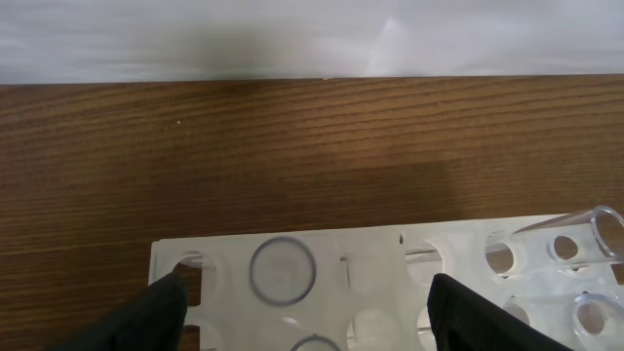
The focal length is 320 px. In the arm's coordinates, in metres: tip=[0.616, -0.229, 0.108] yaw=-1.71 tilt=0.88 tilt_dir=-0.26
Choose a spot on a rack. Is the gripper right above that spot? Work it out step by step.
Rack: at (375, 263)
Spot straight below the gripper: (301, 295)
Error right in the picture ≈ 0.029 m
Error up in the picture ≈ 0.012 m
Picture right, in the arm's axes = (cos(yaw), sin(yaw)) = (cos(-1.71), sin(-1.71)) = (-0.139, -0.990)
Picture up, in the arm's axes = (-sin(yaw), cos(yaw)) = (0.990, -0.139)
Move = error right × picture right + error up × picture up = 0.029 × (-0.139, -0.990) + 0.012 × (0.990, -0.139) = (0.008, -0.030) m
New position = tip + move = (0.616, -0.229) + (0.008, -0.030) = (0.624, -0.259) m
Length of the move = √(0.008² + (-0.030)²) = 0.031 m
Lined up (within 0.02 m)? 0.031 ≥ 0.02, so no
